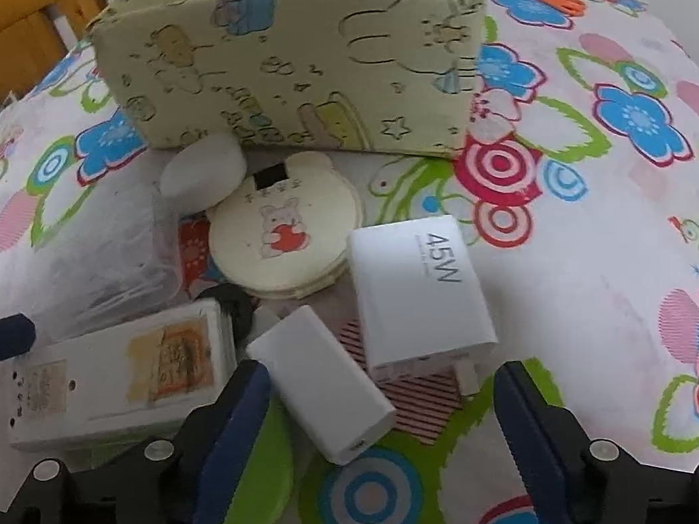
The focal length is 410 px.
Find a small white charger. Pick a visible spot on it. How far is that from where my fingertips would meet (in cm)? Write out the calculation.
Where the fingertips would meet: at (384, 375), depth ~ 12.9 cm
Small white charger: at (323, 383), depth ~ 12.0 cm
Forward = object depth - fingertip depth = 12.0 - 12.9 = -0.9 cm
Right of the fingertips ~ -1.8 cm
Down from the fingertips ~ 0.0 cm
Distance = sqrt(forward**2 + right**2 + down**2) = sqrt((-0.9)**2 + (-1.8)**2 + 0.0**2) = 2.0 cm
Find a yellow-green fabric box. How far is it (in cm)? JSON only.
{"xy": [303, 65], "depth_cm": 16.5}
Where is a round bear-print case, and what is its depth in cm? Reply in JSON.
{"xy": [284, 239], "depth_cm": 18.1}
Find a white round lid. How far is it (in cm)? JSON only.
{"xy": [202, 172], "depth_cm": 18.8}
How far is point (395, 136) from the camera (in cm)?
19.9
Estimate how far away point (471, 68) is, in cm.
16.1
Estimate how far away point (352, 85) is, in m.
0.17
